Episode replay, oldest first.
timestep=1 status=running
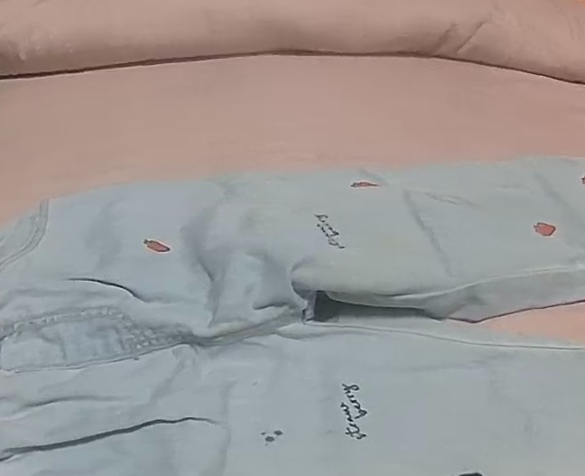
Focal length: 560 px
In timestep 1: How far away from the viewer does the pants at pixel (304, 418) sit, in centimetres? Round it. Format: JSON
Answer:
{"result_cm": 28}
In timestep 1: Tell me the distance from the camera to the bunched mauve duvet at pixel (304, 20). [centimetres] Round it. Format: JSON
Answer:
{"result_cm": 57}
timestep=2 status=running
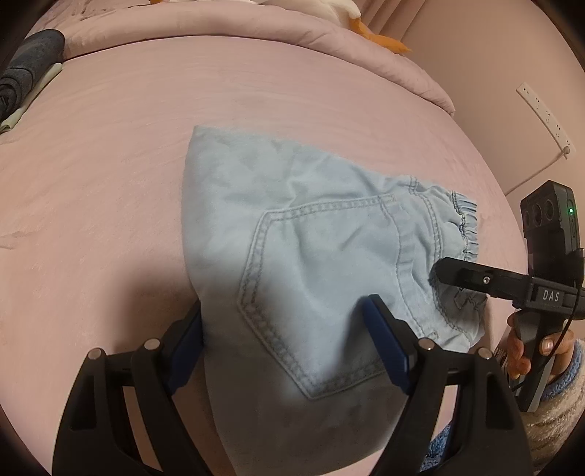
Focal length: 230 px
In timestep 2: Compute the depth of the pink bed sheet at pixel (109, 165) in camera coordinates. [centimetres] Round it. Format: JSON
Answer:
{"result_cm": 11}
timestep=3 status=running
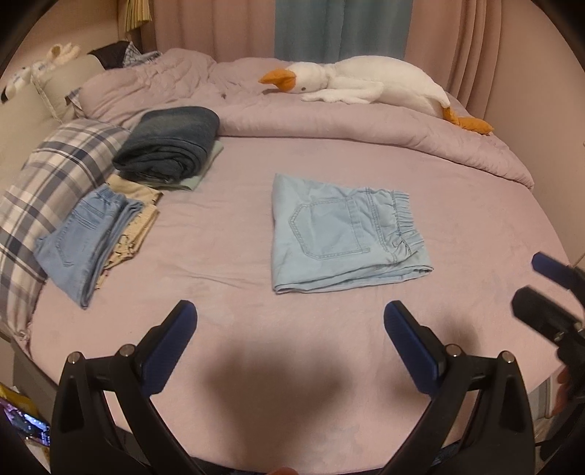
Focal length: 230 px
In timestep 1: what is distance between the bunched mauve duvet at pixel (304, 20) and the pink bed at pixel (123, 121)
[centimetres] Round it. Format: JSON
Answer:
{"result_cm": 23}
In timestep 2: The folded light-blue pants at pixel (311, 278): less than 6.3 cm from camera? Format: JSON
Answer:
{"result": false}
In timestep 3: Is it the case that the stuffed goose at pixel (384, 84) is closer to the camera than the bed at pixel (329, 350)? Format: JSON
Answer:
{"result": false}
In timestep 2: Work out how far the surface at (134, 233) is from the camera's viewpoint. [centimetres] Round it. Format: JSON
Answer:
{"result_cm": 10}
